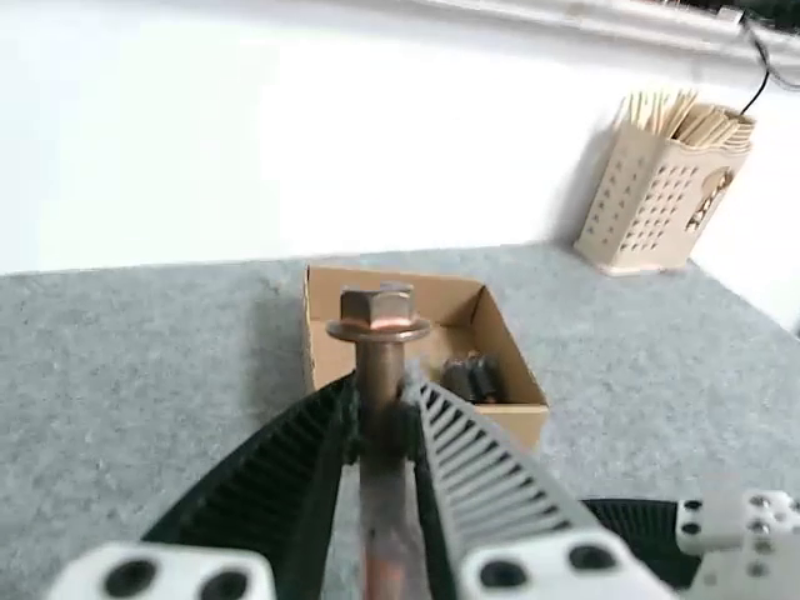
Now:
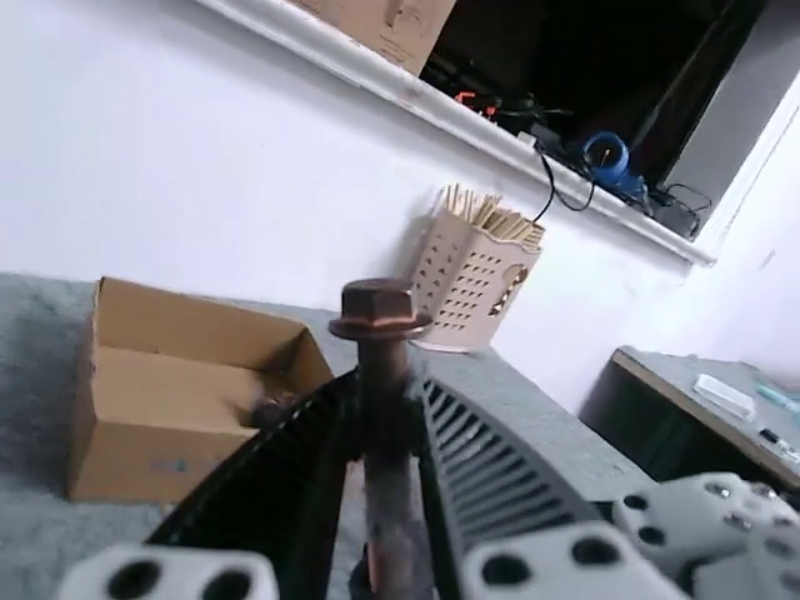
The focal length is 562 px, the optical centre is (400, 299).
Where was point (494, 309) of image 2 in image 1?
[693, 221]
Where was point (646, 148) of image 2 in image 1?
out of view
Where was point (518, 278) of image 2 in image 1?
[722, 181]
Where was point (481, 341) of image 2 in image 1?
[679, 257]
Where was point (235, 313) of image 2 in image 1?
[418, 281]
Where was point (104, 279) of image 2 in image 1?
[309, 269]
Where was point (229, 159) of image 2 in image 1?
[398, 126]
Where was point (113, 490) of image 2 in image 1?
hidden
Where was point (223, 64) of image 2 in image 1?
[380, 39]
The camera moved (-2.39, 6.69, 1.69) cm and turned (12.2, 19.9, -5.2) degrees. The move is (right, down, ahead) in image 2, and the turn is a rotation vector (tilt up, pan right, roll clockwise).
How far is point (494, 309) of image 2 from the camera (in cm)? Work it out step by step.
In image 1: (693, 221)
Lens distortion: small
Without the rotation = (693, 221) rotated by (-12.2, -19.9, 5.2) degrees = (475, 360)
Shift in y = 360 - 309 = 51 px
Pixels from centre = 360 - 299 = 61 px
Depth = (focal length * move down - pixels from centre * move ahead) / shift = (562 * 6.69 - 61 * 1.69) / 51 = (3759.78 - 103.09) / 51 = 3656.69 / 51 = 71.7 cm
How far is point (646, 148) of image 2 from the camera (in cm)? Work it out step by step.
In image 1: out of view, so can't triangulate
Estimated depth ≈ 111.7 cm
